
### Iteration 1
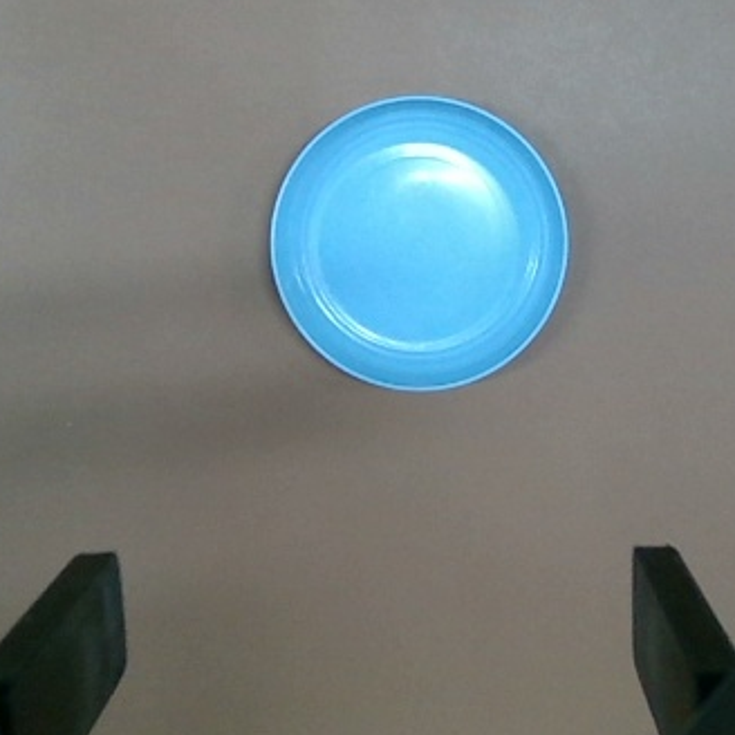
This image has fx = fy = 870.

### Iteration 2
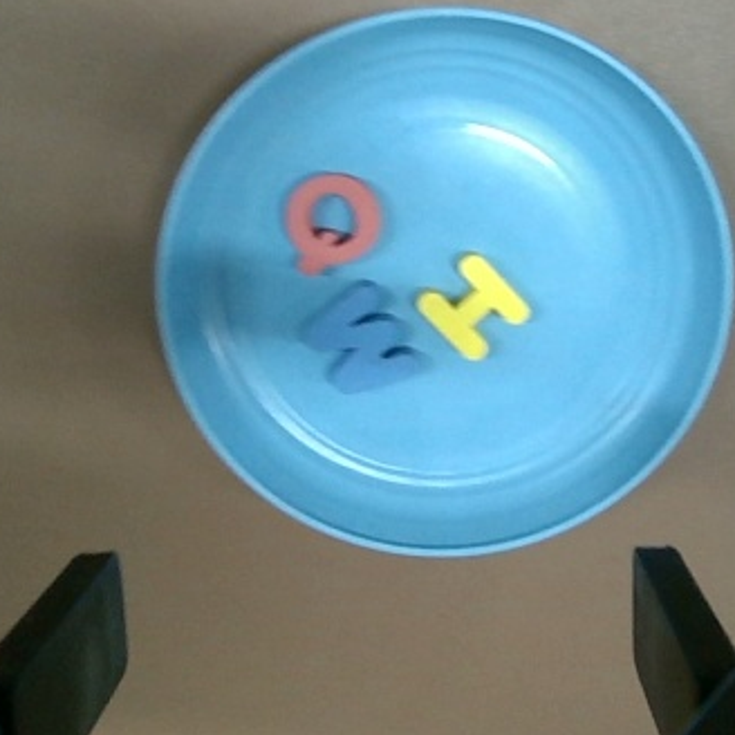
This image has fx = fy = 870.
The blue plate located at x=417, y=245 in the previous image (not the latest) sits 23 in from the camera.
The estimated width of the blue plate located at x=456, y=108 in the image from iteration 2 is 8 in.
